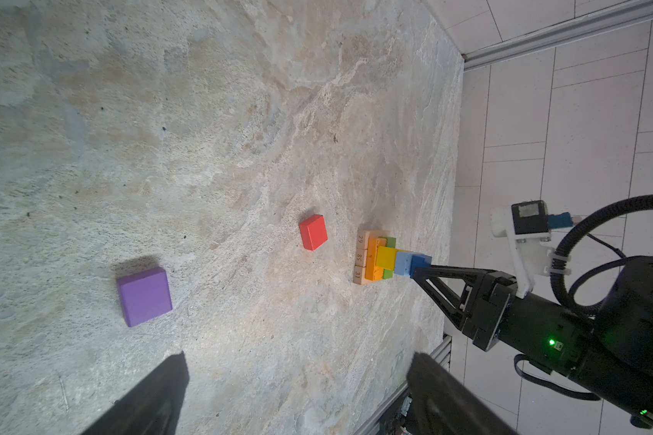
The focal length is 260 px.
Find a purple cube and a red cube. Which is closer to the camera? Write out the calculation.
Purple cube: at (143, 288), depth ≈ 18.0 cm
Red cube: at (312, 227), depth ≈ 29.8 cm
Compare the depths: 18.0 < 29.8
Closer to the camera: purple cube
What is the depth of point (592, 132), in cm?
56.0
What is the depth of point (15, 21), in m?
0.14
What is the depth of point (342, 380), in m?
0.39
